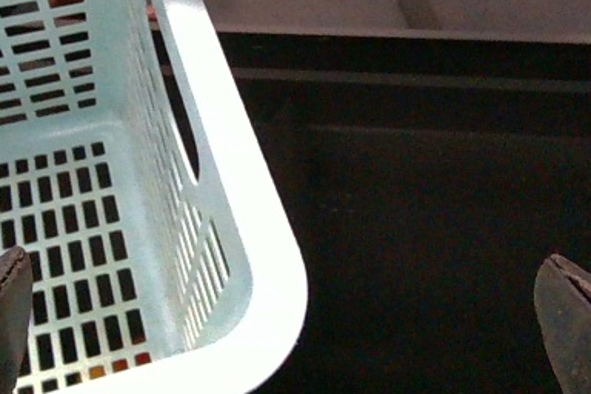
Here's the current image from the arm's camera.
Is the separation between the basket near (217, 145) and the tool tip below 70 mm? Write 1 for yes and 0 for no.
0

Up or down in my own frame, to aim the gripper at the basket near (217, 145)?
down

